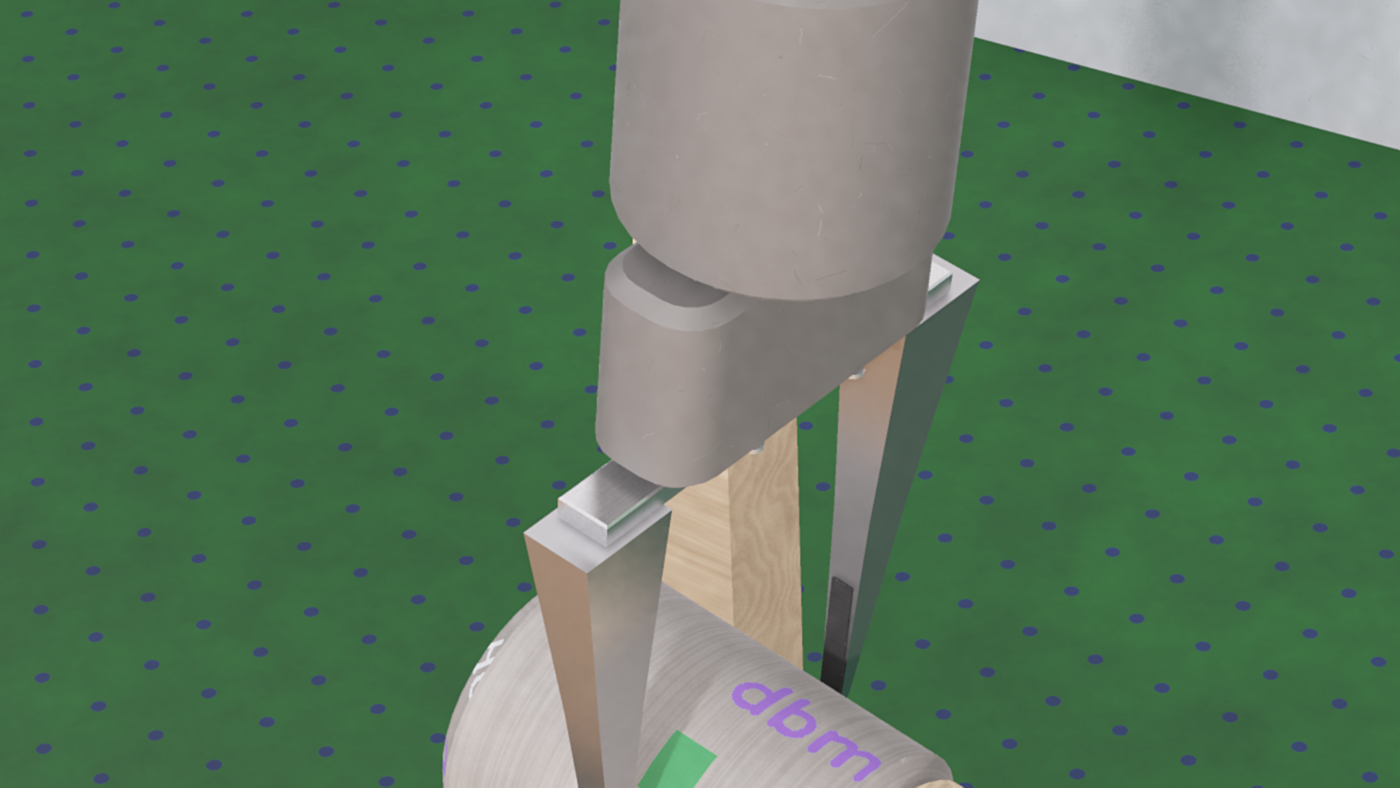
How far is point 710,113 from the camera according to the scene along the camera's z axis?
800mm

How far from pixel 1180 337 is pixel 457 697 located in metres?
0.617

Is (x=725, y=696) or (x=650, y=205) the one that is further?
(x=725, y=696)

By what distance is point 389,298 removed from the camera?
2.972 meters

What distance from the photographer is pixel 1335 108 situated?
309.5cm

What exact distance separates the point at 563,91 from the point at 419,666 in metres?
0.694

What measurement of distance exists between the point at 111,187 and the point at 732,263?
2330 mm

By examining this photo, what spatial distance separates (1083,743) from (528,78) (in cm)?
88.4

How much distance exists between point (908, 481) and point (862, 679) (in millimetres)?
1665

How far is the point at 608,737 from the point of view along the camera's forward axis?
35.30 inches

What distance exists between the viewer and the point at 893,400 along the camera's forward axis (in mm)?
923

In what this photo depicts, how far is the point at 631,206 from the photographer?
833 mm

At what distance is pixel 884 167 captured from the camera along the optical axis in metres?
0.809

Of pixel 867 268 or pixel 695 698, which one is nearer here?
pixel 867 268

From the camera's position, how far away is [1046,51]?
3208 millimetres

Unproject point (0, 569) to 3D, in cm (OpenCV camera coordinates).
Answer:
(-46.5, 11.7, 273.2)

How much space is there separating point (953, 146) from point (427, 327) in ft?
6.981

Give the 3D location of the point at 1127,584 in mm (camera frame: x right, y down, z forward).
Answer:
(278, 124, 2679)

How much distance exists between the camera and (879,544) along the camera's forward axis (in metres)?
0.960

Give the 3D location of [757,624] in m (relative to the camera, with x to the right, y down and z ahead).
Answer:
(0.027, 0.108, 1.923)

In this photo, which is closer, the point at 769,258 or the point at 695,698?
the point at 769,258
